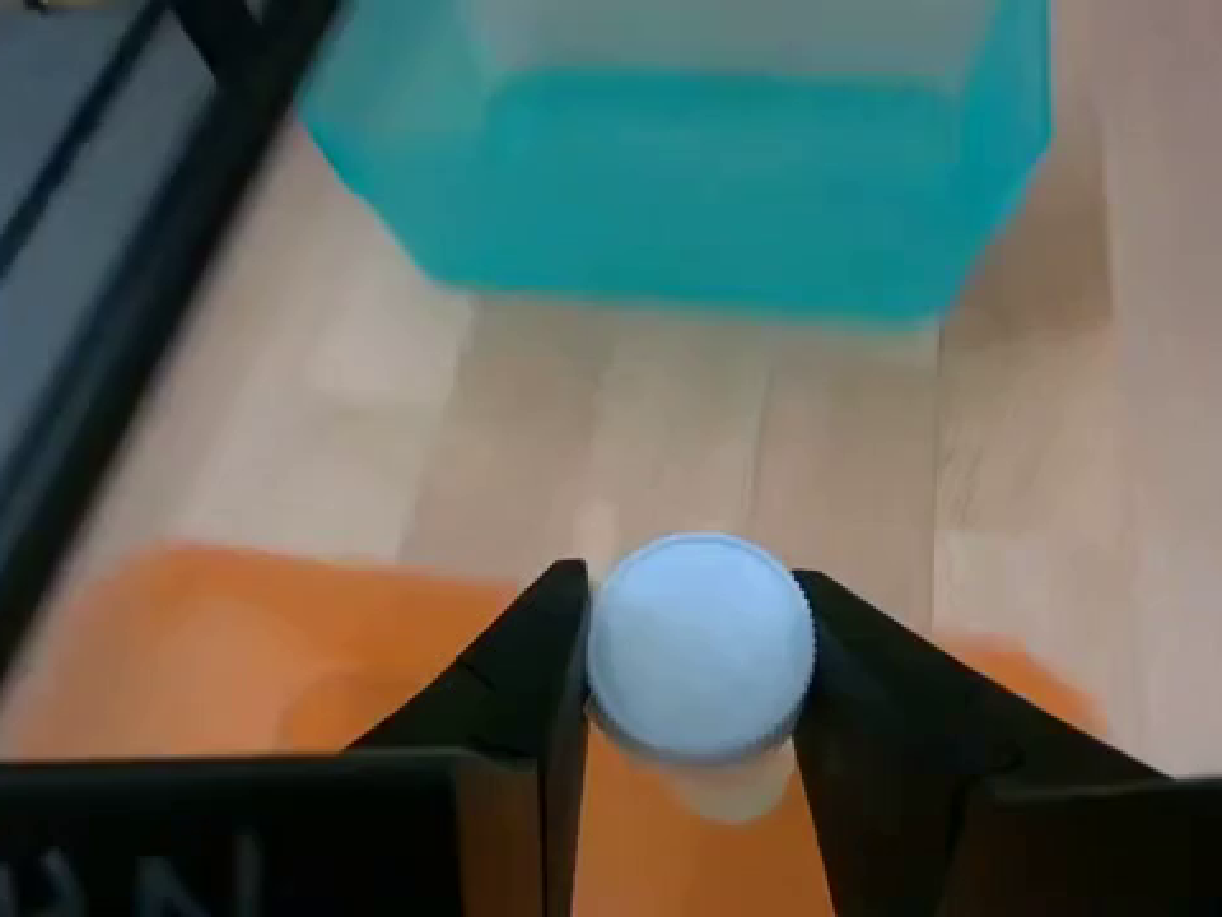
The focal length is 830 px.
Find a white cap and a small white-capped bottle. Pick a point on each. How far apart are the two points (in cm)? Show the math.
White cap: pixel (599, 671), depth ~ 8.4 cm
Small white-capped bottle: pixel (696, 643), depth ~ 8.4 cm
Difference in the image plane ~ 1.0 cm
Depth difference = 8.4 - 8.4 = 0.0 cm
Straight-line distance = sqrt(difference in the image plane**2 + depth difference**2) = sqrt(1.0**2 + 0.0**2) = 1.0 cm
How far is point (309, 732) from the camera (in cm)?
20.1
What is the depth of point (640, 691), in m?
0.08
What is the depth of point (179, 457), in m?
0.24
